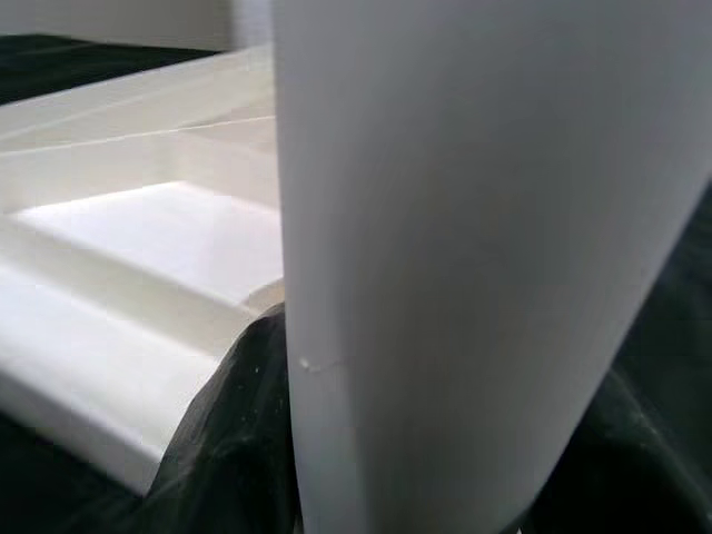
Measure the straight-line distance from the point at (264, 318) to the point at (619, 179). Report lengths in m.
Around 0.055 m.
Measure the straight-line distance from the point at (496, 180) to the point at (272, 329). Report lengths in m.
Around 0.040 m.
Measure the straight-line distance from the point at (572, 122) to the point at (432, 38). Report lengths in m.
Around 0.017 m.
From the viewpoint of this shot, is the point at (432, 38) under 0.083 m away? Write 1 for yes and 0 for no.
1
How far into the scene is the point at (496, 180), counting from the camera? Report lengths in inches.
Around 1.9 in.
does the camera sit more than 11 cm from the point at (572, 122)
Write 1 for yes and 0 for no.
0
